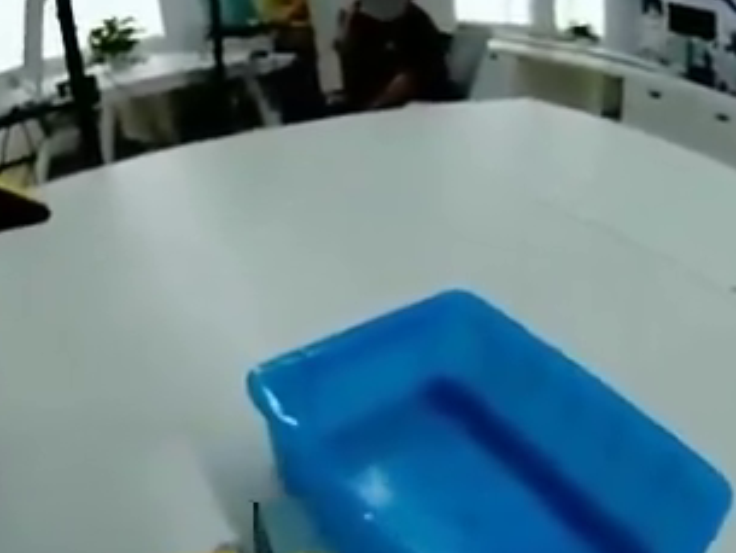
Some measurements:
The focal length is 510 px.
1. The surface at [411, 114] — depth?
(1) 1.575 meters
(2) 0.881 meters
2
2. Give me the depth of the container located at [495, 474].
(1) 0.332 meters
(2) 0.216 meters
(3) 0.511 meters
2
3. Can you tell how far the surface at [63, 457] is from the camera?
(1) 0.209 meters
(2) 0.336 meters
1
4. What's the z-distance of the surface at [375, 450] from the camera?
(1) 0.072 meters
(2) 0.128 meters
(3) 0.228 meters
3
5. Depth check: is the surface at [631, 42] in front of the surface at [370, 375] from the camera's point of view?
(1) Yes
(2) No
2
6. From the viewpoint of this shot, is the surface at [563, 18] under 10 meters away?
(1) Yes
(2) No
1
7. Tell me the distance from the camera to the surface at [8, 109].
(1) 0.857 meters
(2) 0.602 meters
2
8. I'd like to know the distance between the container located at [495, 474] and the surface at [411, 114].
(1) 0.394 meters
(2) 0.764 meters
2
